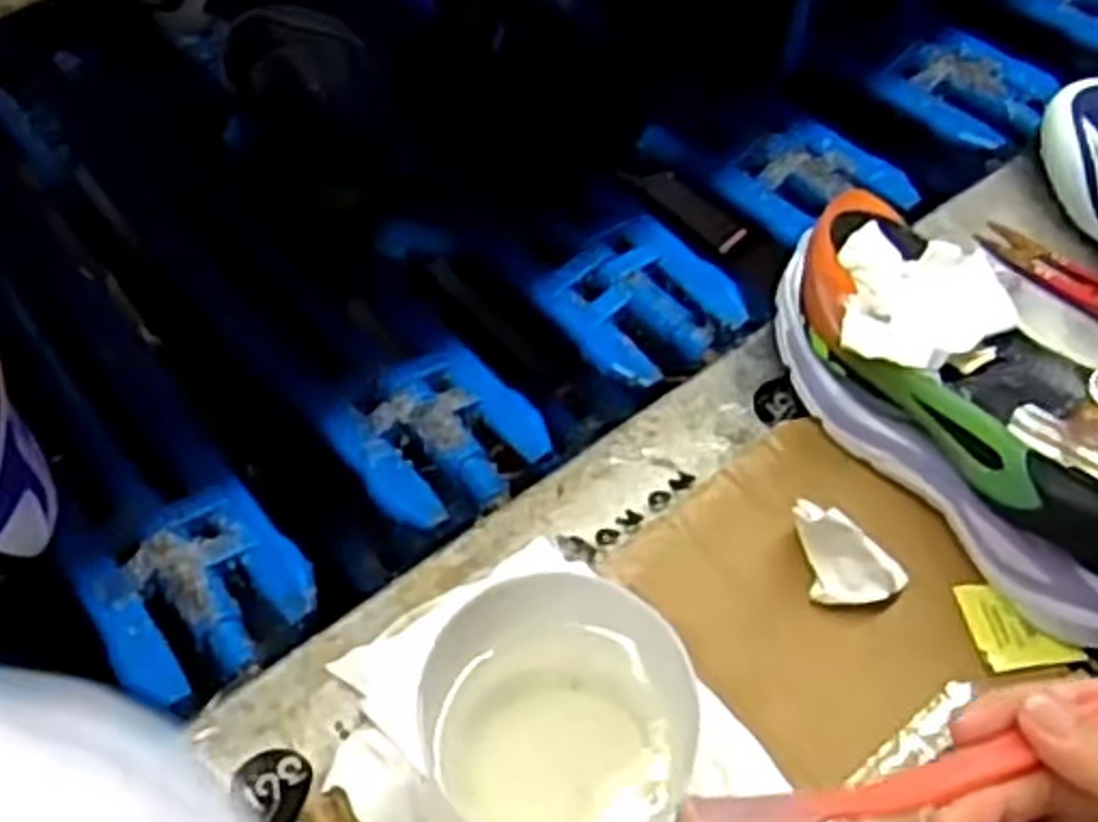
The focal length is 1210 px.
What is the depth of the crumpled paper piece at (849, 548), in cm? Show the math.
Edge pixels: (795, 502), (903, 590)
True size ≈ 5.9 cm
Apparent size = √((903 - 795)² + (590 - 502)²) = 139 px
Distance = focal length · true size / apparent size = 1210 · 5.9 / 139 = 51.4 cm
